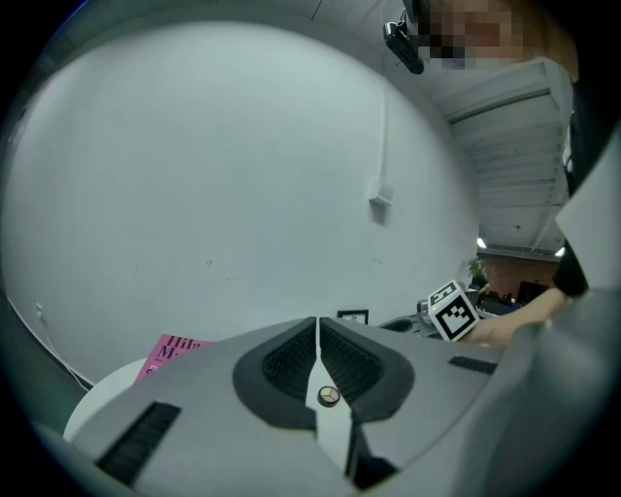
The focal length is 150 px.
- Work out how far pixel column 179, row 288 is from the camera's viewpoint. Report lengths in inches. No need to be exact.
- 13 in.
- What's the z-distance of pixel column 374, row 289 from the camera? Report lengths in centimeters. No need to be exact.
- Close to 58 cm.
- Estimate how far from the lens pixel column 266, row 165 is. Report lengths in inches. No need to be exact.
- I'd say 15 in.
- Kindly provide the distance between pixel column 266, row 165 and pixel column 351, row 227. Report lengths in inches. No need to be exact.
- The distance is about 14 in.
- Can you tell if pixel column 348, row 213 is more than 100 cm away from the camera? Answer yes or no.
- No
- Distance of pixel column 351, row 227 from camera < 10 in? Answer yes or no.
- No
